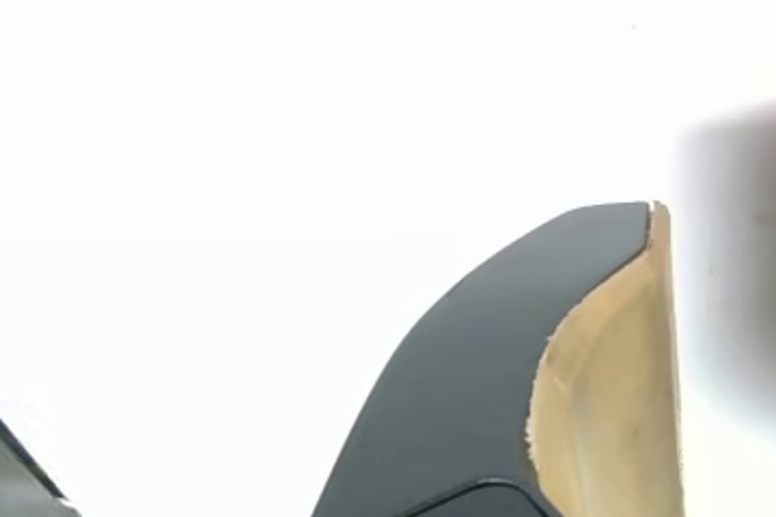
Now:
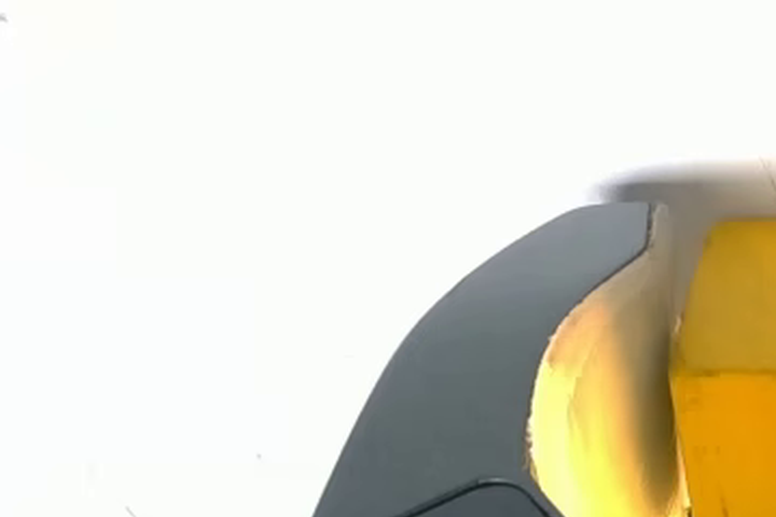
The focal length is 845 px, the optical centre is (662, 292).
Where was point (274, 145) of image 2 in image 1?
out of view
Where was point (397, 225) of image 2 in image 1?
out of view
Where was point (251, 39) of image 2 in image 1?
out of view
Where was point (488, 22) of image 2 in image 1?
out of view
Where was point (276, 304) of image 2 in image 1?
out of view
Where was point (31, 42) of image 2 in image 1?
out of view
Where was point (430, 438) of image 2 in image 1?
on the gripper
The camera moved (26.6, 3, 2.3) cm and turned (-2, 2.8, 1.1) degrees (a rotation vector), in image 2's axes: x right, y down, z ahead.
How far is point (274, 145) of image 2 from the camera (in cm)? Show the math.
In image 1: out of view, so can't triangulate
Depth by eye ≈ 15.3 cm
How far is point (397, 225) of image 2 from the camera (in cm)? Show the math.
In image 1: out of view, so can't triangulate
Depth by eye ≈ 15.8 cm
